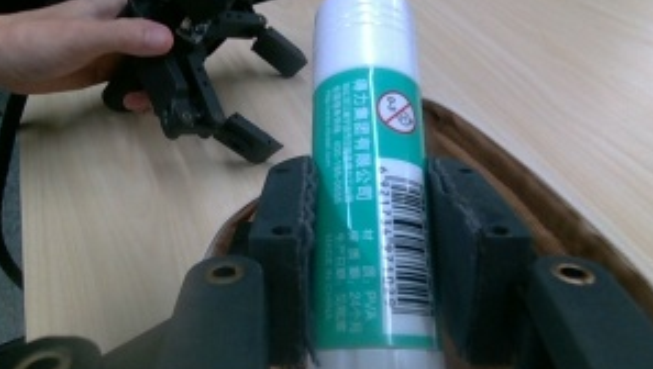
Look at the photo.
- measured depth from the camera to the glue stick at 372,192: 9.5cm
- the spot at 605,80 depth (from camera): 36.5cm
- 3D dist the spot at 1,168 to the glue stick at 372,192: 38.6cm
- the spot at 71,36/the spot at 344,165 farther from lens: the spot at 71,36
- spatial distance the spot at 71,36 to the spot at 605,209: 33.3cm
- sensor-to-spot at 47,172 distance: 33.3cm
